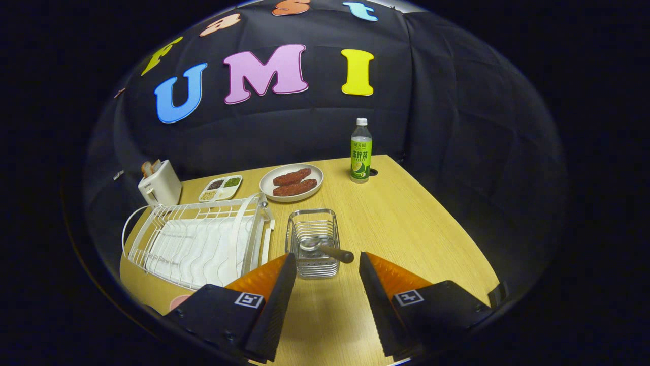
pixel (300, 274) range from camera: 218 millimetres
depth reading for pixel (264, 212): 337 millimetres
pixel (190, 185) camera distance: 529 millimetres
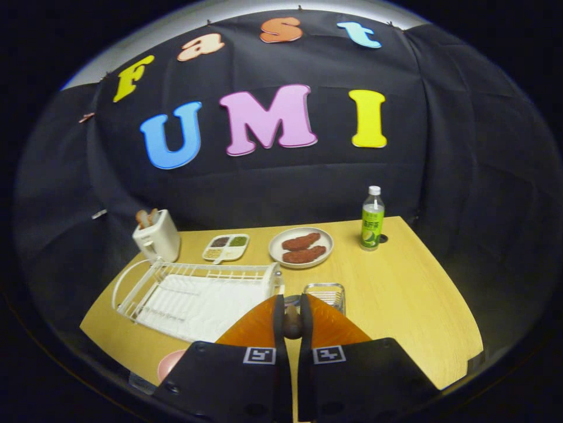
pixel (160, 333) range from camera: 286 millimetres
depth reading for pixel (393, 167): 699 millimetres
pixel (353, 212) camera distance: 793 millimetres
